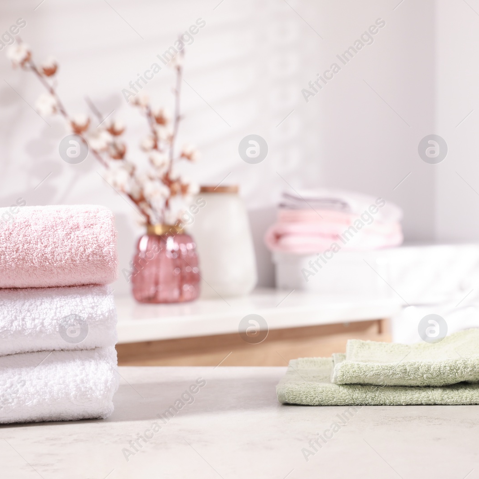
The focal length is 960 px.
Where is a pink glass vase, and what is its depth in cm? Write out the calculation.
Position in the image: (165, 266)
Edges: (165, 225), (165, 302)
Size in the image = 302 - 225 = 77 px
True size ~ 14.5 cm
Depth = focal length * true size / size in the image = 960 * 14.5 / 77 = 180.8 cm
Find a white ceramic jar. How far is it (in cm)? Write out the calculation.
Position in the image: (223, 242)
Edges: (216, 187), (230, 295)
Size in the image = sqrt((230 - 216)**2 + (295 - 187)**2) = 109 px
True size ~ 21.4 cm
Depth = focal length * true size / size in the image = 960 * 21.4 / 109 = 188.5 cm
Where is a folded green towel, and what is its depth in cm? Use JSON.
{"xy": [411, 373], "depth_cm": 105.2}
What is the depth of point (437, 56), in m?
2.312
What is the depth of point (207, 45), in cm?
203.5
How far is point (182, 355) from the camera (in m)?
1.653
